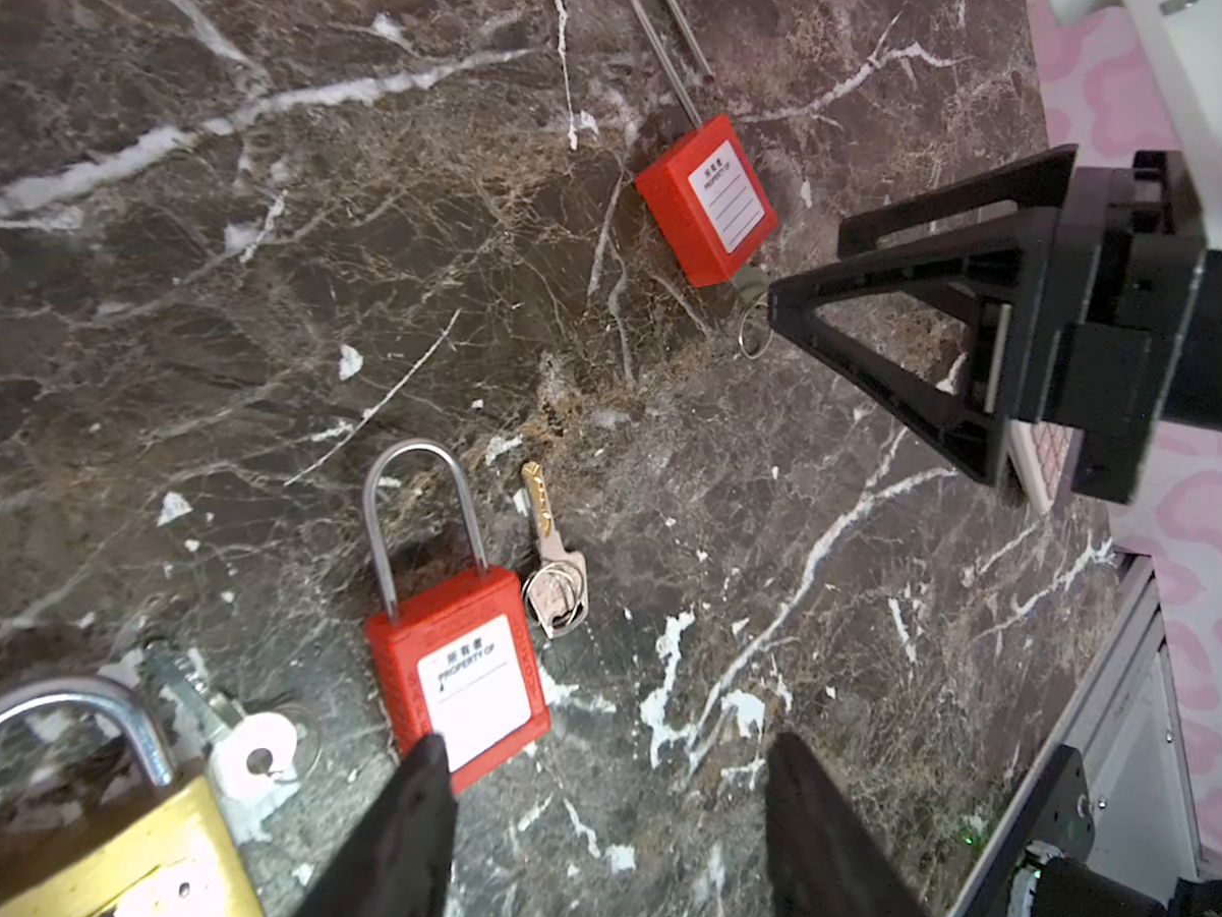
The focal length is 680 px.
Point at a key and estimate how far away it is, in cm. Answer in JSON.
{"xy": [560, 582], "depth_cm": 22.0}
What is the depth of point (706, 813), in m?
0.260
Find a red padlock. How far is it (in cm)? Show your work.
Pixel: (451, 642)
Edge pixels: (366, 634), (521, 592)
Span in the image = √((521 - 366)² + (634 - 592)²) = 161 px
Actual span ≈ 4.1 cm
Distance = focal length · actual span / span in the image = 680 · 4.1 / 161 = 17.3 cm
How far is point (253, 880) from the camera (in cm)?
16.8
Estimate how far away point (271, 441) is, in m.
0.174
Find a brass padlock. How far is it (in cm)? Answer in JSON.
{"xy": [132, 909], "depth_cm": 14.1}
